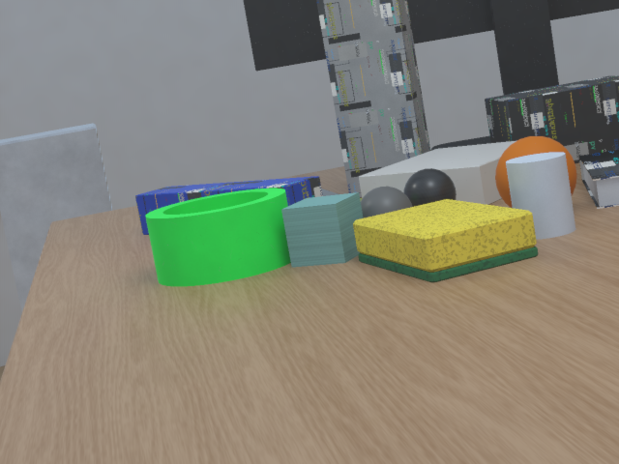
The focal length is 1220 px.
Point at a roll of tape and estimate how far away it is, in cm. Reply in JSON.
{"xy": [219, 237], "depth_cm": 81.7}
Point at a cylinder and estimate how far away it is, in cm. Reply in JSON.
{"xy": [543, 191], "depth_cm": 77.4}
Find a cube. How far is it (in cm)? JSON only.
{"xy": [322, 229], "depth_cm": 81.6}
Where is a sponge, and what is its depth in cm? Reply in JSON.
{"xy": [446, 239], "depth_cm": 70.6}
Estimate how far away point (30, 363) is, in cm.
68.0
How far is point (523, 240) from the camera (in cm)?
72.4
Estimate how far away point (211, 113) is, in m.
4.035
